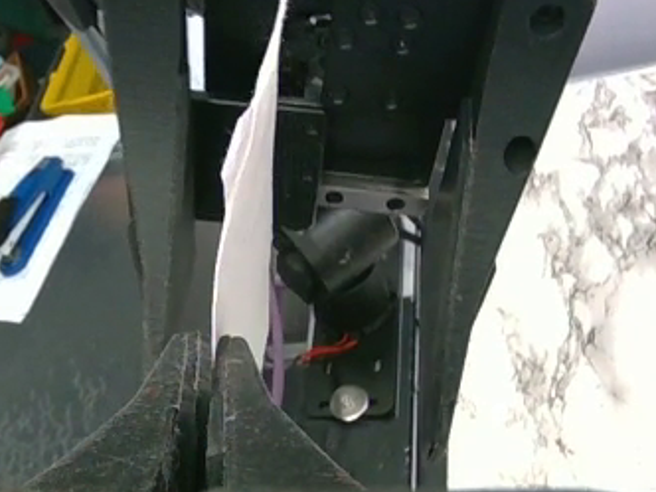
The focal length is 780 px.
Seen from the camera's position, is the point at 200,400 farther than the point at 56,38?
No

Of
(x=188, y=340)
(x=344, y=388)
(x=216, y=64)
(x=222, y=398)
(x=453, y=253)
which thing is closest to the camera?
(x=222, y=398)

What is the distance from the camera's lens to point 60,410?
679mm

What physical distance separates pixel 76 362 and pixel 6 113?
166.0 cm

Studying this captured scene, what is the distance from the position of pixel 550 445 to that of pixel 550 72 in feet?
1.312

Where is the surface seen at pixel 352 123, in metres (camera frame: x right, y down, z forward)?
(0.007, -0.035, 0.227)

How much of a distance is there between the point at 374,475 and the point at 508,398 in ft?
0.362

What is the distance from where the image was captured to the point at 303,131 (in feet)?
0.735

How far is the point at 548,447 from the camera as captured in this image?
0.537 metres

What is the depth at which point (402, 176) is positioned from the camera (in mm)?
242

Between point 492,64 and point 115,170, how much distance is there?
29.60 inches

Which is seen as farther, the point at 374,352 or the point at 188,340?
the point at 374,352

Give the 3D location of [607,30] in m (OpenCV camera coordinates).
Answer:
(0.262, -0.203, 0.760)

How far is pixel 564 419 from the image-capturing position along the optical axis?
21.48 inches

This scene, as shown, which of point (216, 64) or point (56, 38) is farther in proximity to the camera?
point (56, 38)

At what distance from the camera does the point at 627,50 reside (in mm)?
774

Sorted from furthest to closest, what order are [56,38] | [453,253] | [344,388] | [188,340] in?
[56,38], [344,388], [453,253], [188,340]

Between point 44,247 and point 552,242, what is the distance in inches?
20.54

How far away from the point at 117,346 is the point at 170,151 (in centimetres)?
55.2

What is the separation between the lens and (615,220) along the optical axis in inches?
25.15

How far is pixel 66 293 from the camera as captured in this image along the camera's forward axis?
77.6 cm

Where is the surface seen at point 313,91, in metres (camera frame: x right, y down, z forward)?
(-0.005, -0.044, 0.224)

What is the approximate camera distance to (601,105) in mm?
721
